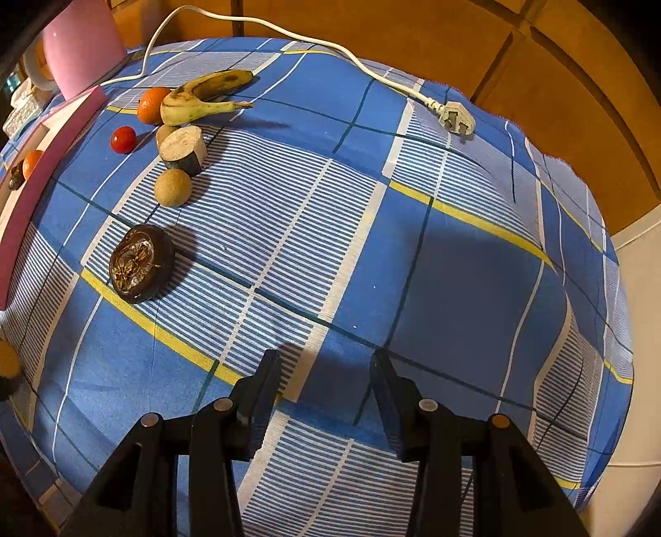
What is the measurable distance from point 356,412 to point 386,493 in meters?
0.06

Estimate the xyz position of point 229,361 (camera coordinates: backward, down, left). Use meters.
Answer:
(-0.120, 0.037, 0.048)

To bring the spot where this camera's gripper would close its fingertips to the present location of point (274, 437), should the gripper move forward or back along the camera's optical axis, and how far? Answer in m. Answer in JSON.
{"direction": "back", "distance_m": 0.019}

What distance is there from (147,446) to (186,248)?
0.11 meters

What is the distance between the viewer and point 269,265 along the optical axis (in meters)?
0.14

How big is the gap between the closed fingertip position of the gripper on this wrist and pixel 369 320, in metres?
0.03

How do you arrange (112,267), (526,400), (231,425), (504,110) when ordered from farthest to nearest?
(504,110)
(526,400)
(112,267)
(231,425)

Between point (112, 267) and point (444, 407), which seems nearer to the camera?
point (444, 407)

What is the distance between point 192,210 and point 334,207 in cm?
9.2

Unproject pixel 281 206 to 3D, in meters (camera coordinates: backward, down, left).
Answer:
(-0.150, -0.051, 0.026)

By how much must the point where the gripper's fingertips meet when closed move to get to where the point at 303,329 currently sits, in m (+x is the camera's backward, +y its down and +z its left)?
(-0.001, -0.015, 0.012)

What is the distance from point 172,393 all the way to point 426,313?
0.492 feet

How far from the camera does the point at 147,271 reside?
4.27 inches

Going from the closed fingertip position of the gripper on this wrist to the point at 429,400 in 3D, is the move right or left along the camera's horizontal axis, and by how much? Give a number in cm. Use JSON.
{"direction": "right", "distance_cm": 3.6}

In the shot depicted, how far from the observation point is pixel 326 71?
0.19m

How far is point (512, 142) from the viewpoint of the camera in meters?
0.21

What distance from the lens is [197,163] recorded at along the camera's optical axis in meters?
0.14

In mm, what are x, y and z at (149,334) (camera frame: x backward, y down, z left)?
(-117, 26, 99)

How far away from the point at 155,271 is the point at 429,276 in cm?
15.6

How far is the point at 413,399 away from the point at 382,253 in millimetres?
91

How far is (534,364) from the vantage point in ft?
0.45

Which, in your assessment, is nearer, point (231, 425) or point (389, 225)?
point (231, 425)

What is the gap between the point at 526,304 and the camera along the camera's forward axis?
14.1 centimetres

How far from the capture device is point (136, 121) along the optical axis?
0.16 meters

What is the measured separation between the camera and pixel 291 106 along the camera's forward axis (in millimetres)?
179

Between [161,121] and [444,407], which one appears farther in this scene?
[161,121]

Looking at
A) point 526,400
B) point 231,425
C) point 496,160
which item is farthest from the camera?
point 496,160
